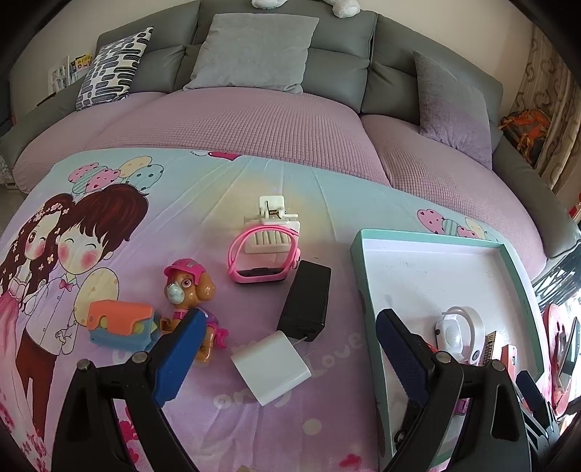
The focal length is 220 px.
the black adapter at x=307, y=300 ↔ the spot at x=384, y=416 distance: 11 cm
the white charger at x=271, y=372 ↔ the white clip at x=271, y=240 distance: 12 cm
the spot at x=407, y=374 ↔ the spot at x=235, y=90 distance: 73 cm
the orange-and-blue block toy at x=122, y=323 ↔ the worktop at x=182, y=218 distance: 13 cm
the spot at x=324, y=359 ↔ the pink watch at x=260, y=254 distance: 11 cm
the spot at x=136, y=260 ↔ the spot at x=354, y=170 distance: 36 cm
